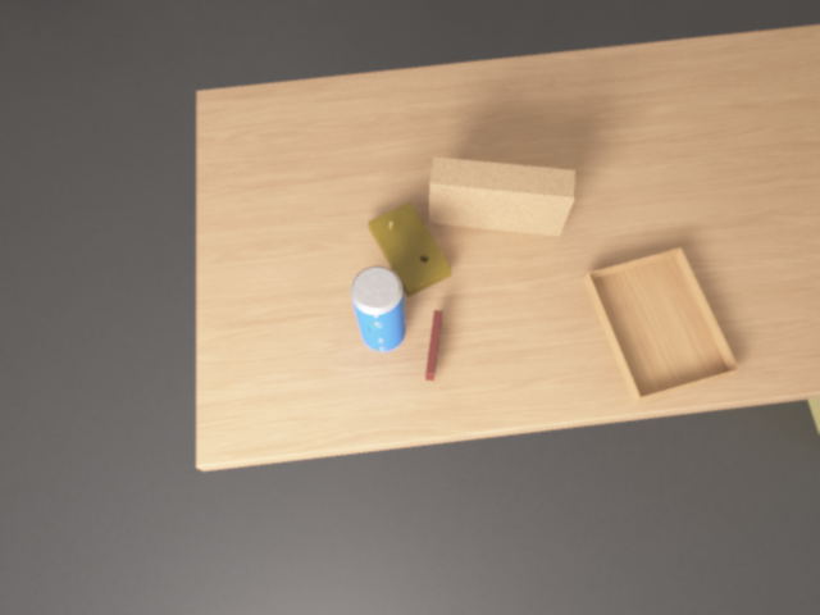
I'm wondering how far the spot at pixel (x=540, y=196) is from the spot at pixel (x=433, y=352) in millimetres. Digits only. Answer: 214
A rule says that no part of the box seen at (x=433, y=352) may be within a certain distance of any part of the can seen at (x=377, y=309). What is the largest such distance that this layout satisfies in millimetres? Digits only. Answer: 30
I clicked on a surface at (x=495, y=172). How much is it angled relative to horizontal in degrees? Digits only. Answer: 0
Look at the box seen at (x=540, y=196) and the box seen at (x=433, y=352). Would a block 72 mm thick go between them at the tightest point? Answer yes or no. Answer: yes
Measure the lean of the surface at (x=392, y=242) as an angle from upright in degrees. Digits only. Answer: 90
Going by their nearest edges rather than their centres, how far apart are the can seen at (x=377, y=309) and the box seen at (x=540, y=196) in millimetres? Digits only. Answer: 129
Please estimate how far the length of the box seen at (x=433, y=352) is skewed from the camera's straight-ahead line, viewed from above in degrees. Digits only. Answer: 11
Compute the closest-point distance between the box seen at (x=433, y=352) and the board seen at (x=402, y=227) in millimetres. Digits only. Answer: 39
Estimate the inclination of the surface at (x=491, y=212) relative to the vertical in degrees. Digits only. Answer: 0
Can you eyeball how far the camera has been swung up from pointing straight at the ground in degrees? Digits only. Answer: 21
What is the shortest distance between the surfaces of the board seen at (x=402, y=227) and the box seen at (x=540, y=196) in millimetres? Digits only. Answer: 11
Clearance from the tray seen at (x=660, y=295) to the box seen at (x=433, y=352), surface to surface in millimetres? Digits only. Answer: 180
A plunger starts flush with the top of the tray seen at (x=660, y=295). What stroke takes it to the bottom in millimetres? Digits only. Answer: 20
